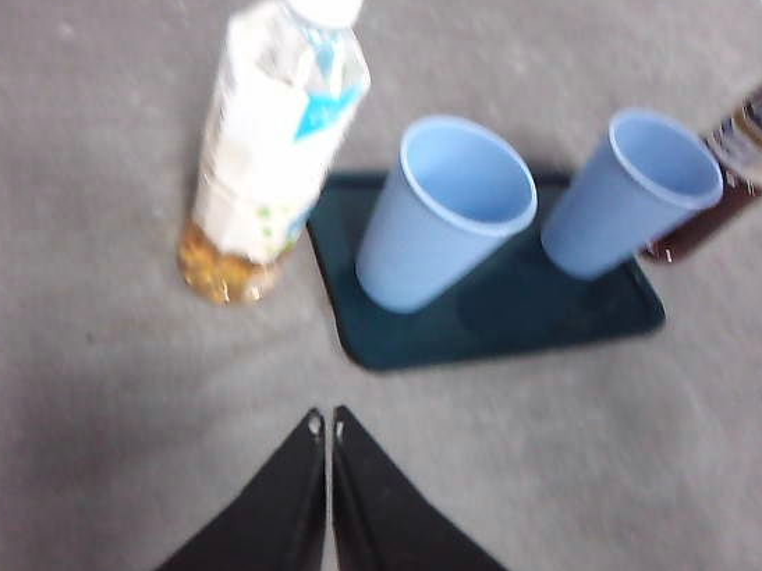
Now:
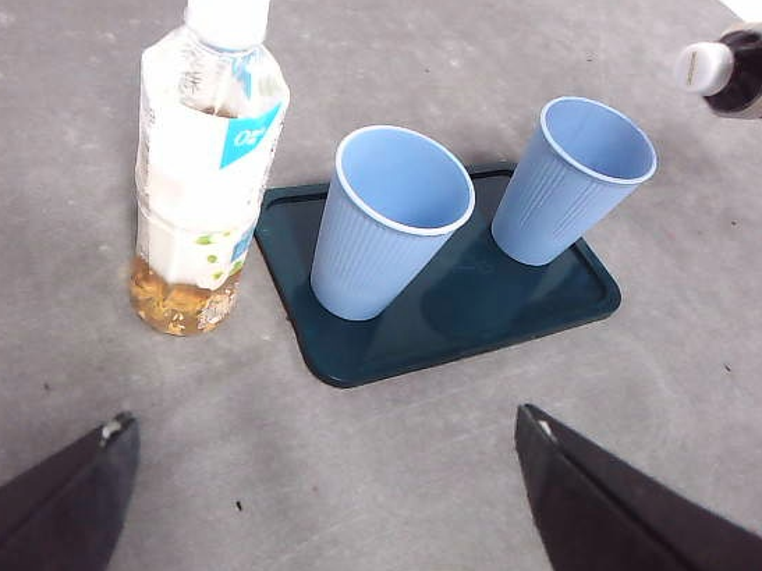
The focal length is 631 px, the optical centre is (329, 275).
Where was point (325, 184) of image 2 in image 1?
[380, 174]
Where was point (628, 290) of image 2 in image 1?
[673, 312]
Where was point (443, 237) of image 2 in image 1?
[501, 239]
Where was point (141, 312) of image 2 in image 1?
[188, 278]
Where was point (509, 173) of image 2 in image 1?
[564, 183]
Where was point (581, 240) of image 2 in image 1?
[632, 259]
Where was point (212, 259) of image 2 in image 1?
[267, 233]
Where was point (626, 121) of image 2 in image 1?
[694, 144]
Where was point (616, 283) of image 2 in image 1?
[662, 304]
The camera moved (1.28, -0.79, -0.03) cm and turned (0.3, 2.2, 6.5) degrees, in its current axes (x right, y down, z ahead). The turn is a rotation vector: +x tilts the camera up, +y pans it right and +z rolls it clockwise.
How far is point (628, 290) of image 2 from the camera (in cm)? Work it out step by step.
Match in image 1: (673, 312)
Lens distortion: small
Corrected for the turn = (673, 312) rotated by (-0.3, -2.2, -6.5) degrees = (644, 277)
Shift in x = 644 − 628 = 16 px
Pixels from centre = 644 − 329 = 315 px
Depth = (focal length × move right − pixels from centre × move ahead) / shift = (631 × 1.28 − 315 × (-0.03)) / 16 = (807.68 − (-9.45)) / 16 = 817.13 / 16 = 51.1 cm
